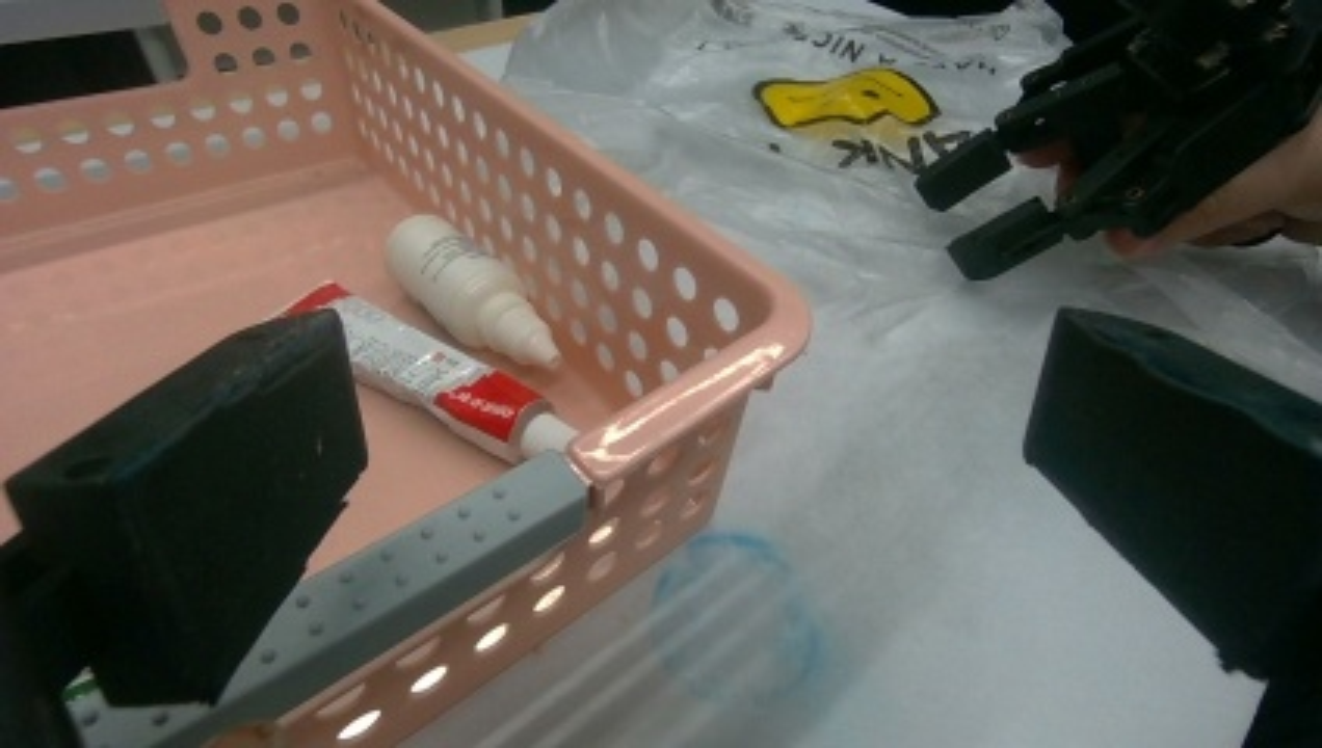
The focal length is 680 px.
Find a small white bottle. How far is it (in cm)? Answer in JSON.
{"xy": [453, 275], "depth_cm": 22.8}
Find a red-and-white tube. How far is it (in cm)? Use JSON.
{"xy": [484, 403], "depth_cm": 20.3}
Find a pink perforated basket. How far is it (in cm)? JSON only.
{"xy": [213, 191], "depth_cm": 29.7}
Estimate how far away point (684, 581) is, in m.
0.19
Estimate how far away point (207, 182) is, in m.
0.29
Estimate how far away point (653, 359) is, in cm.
19.4
